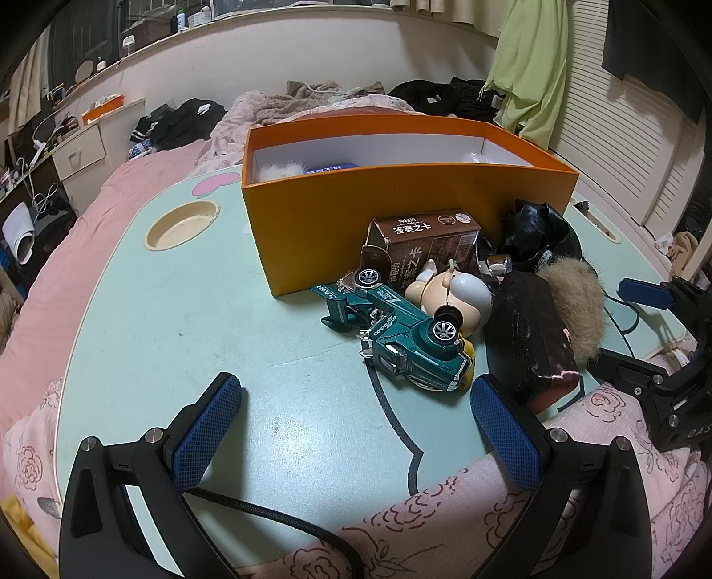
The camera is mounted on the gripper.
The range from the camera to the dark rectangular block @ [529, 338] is 3.5 inches.
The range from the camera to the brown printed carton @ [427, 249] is 5.1 inches.
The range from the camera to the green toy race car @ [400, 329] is 4.1 inches.
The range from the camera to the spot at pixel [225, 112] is 35.3 inches.
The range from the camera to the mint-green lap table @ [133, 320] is 5.6 inches.
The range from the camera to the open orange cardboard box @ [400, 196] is 4.9 inches.
